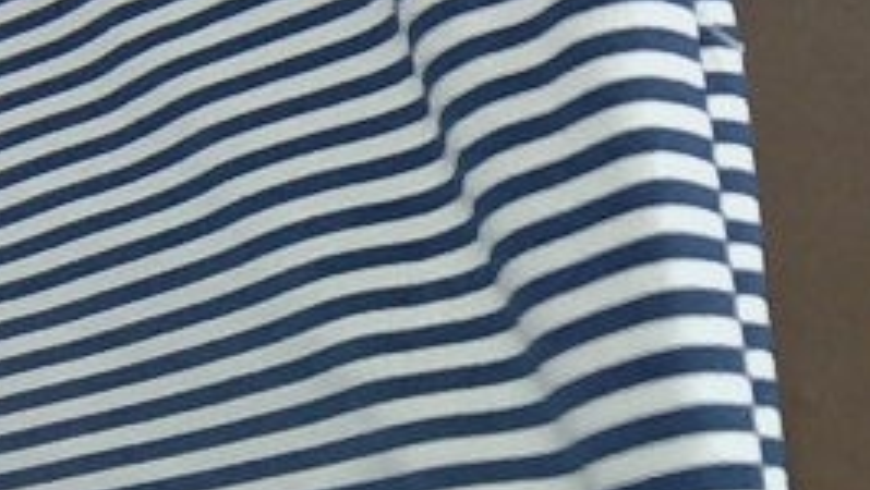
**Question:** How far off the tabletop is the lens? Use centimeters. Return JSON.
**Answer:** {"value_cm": 26.0}

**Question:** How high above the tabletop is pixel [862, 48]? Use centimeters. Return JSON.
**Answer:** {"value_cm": 0.0}

